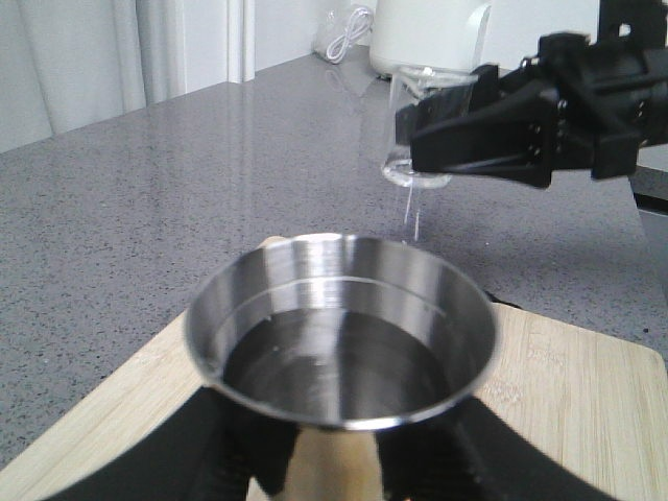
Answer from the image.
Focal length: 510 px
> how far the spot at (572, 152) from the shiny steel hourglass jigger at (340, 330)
18.9 cm
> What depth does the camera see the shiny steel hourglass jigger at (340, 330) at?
12.6 cm
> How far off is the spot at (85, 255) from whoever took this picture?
38.8 cm
